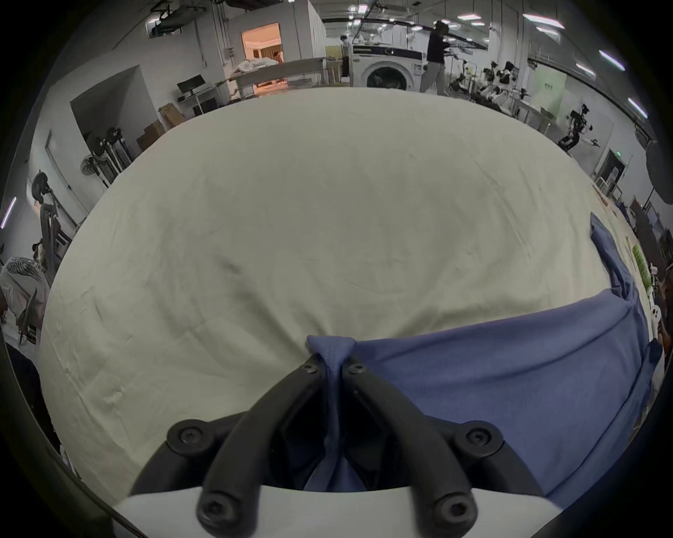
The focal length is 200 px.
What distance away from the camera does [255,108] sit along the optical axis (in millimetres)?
400

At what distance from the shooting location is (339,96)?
0.387 m

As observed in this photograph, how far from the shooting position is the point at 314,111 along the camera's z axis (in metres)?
0.338

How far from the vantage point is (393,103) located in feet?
1.157

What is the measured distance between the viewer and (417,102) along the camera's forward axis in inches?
14.58

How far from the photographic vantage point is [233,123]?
1.183 ft
